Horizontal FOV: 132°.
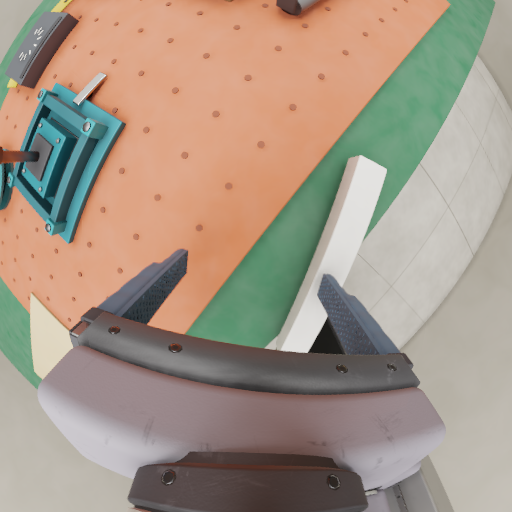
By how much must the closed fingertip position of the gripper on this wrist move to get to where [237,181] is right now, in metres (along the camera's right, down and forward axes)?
(-0.018, -0.095, 0.016)

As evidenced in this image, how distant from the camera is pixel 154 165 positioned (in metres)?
0.22

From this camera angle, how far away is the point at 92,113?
0.18m

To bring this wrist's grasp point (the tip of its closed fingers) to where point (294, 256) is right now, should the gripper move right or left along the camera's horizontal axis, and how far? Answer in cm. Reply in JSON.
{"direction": "right", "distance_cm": 4.6}

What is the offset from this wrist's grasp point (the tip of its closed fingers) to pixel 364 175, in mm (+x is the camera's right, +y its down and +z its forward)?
(105, -93, -22)

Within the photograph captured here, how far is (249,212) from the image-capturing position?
234 mm

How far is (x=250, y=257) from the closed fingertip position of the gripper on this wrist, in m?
0.05

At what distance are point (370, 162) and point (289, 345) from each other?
0.21 meters

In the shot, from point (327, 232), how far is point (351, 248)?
0.097 feet

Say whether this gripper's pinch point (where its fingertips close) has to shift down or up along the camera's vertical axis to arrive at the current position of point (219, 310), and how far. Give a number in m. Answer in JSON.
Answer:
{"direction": "down", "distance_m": 0.054}

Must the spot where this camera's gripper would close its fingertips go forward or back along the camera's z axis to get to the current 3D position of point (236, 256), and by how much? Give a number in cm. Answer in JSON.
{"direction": "forward", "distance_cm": 4.1}

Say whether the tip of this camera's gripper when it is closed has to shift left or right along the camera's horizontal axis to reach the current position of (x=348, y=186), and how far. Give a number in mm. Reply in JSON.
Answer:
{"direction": "right", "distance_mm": 90}

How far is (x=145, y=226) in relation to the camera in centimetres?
23.8

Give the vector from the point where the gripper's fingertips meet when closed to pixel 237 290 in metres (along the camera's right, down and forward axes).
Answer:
(-0.022, 0.026, 0.063)

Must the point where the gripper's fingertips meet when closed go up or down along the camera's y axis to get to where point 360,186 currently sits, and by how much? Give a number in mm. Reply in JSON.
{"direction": "up", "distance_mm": 83}

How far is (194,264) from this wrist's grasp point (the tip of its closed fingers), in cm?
8.3

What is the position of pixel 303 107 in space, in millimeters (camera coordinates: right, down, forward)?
(51, -159, 198)

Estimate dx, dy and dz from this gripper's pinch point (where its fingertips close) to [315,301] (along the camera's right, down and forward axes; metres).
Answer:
(0.064, 0.031, 0.017)

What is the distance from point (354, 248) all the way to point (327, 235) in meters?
0.03

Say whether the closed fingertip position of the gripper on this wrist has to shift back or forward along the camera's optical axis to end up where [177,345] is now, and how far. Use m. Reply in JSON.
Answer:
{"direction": "back", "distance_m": 0.140}
